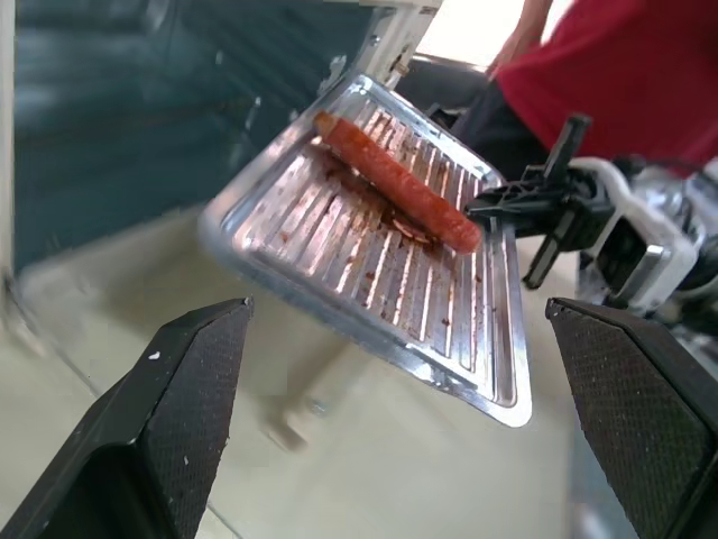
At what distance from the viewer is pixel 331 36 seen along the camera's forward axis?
0.333 m

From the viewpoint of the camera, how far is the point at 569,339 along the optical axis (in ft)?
0.317

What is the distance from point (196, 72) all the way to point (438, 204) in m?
0.251

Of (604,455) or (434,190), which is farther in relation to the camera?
(434,190)

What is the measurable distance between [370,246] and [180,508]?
0.184 meters

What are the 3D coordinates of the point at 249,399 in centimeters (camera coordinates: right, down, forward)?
(-6.1, 7.1, 24.6)

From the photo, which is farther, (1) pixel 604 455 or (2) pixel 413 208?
(2) pixel 413 208

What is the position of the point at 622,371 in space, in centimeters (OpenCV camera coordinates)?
(4.6, 1.7, 7.6)

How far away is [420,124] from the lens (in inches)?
15.16

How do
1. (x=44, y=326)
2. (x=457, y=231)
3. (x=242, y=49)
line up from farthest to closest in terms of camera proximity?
(x=242, y=49) > (x=457, y=231) > (x=44, y=326)

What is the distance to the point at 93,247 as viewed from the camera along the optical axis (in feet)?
0.804

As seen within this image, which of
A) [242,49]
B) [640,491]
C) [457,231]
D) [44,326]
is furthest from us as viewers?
[242,49]

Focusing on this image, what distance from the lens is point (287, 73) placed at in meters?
0.366

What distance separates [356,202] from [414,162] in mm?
115

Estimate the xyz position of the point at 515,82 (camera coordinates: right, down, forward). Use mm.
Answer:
(288, -349, 809)

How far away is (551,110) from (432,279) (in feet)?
2.169

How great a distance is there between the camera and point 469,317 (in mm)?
245

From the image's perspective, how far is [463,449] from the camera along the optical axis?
0.309 metres

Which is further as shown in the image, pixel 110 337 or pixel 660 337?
pixel 110 337

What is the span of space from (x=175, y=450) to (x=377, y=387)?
24.5 cm

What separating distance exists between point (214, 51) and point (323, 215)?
0.236 meters

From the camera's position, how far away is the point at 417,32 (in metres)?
0.344

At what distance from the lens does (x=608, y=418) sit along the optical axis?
0.261ft
